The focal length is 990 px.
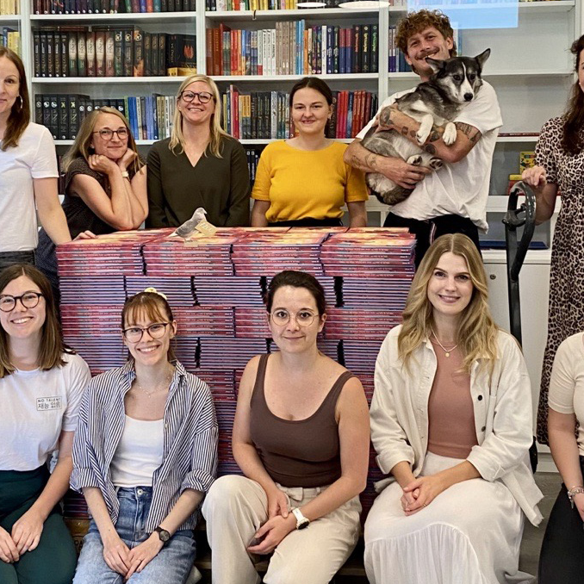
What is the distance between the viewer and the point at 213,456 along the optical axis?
307cm

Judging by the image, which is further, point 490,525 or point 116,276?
point 116,276

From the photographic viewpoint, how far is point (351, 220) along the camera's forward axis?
4.10 m

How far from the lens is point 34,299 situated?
3.10 meters

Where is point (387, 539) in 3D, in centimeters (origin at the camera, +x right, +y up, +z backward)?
(27, -70, -280)

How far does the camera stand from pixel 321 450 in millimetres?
2983

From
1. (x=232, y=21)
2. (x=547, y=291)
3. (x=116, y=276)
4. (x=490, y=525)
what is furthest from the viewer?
(x=232, y=21)

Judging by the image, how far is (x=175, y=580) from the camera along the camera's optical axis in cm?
287

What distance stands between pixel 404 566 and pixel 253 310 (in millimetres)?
997

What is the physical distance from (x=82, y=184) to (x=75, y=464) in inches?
47.2

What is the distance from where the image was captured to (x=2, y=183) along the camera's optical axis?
3.50m

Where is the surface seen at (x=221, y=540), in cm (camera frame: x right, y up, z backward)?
(-20, -71, -281)

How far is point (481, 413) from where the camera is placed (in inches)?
117

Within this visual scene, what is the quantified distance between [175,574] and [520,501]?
1036 millimetres

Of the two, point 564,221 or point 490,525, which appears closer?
point 490,525

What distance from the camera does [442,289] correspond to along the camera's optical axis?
9.74 ft

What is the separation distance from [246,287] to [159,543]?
888mm

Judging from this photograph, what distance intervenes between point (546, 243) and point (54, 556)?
2.99 metres

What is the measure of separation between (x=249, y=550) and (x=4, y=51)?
75.5 inches

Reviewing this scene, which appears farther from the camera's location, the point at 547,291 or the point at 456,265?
the point at 547,291

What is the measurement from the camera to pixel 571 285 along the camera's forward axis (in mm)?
3607

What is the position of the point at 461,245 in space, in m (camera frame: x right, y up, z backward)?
(0.50, 0.14, -2.99)

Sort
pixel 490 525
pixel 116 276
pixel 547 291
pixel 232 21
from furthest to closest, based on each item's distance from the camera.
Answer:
pixel 232 21, pixel 547 291, pixel 116 276, pixel 490 525
